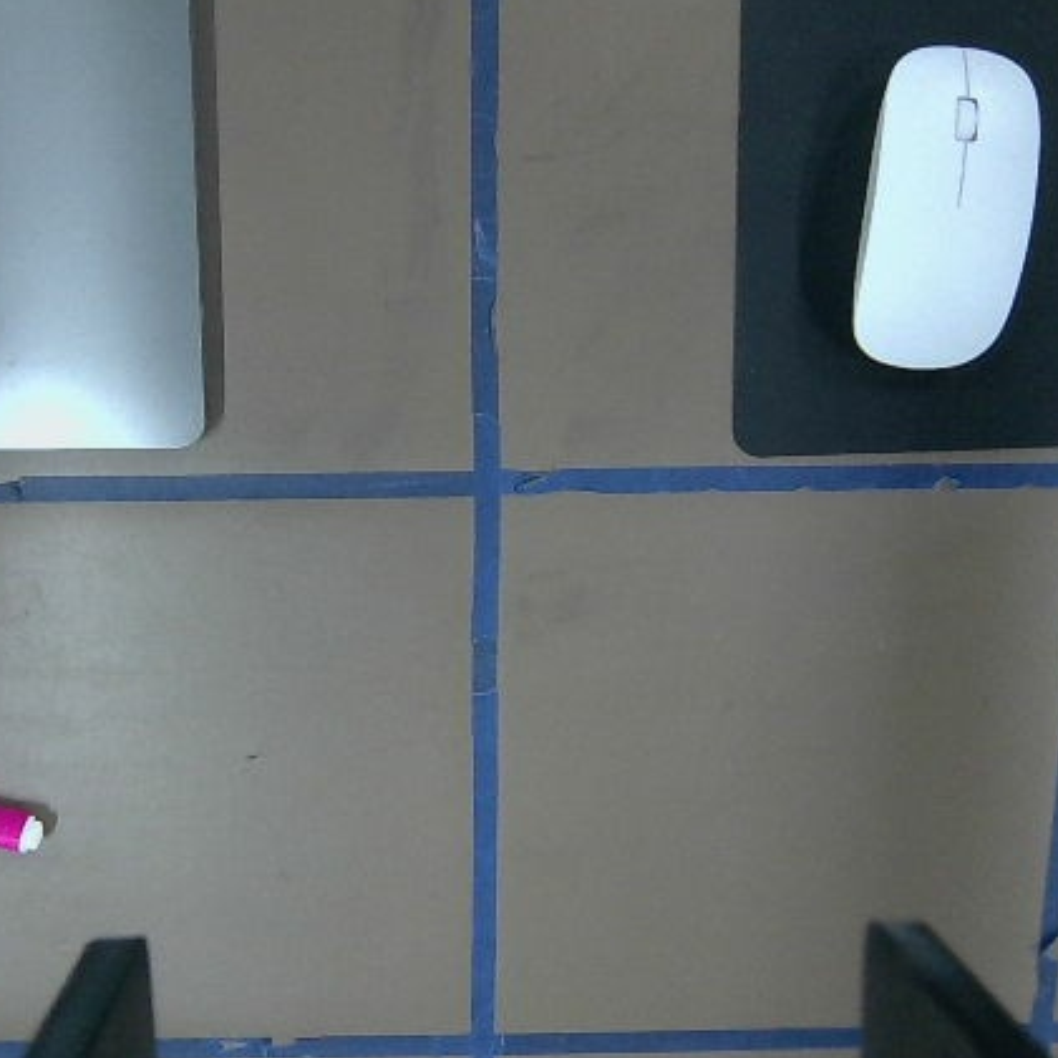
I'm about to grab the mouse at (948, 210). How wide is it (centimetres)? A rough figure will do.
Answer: 6 centimetres, roughly.
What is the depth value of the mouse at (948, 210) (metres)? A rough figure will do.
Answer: Roughly 0.41 metres.
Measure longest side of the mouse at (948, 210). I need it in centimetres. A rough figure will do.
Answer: It's 11 centimetres long.
